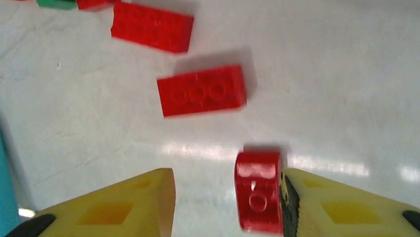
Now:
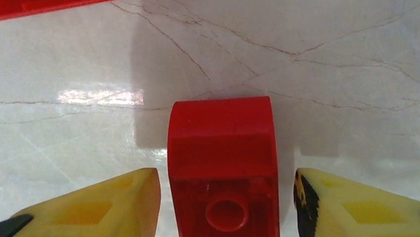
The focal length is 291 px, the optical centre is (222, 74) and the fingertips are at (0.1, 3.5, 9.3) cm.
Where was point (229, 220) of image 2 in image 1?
[259, 205]
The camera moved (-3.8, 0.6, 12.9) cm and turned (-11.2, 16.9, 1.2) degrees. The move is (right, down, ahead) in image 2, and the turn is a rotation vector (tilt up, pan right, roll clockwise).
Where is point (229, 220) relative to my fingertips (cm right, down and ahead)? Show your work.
In image 1: (259, 205)
Lens distortion: small
Corrected for the turn = (259, 205) rotated by (11.2, -16.9, -1.2) degrees = (175, 142)
Disparity in y = 142 - 220 = -78 px
Pixels from centre = 142 - 74 = 68 px
Depth = (focal length * move down - pixels from centre * move ahead) / disparity = (291 * 0.6 - 68 * 12.9) / (-78) = (174.6 - 877.2) / (-78) = -702.6 / (-78) = 9.0 cm
Right of the camera = (x - centre x) * depth / focal length = (229 - 222) * 9.0 / 291 = 0.2 cm
Down from the camera = (y - centre y) * depth / focal length = (220 - 74) * 9.0 / 291 = 4.5 cm
Offset = (right, down, depth) - fingertips = (0.2, 4.5, 9.0) - (0.1, 3.5, 9.3) = (0.1, 1.0, -0.3) cm
Between the fingers? yes
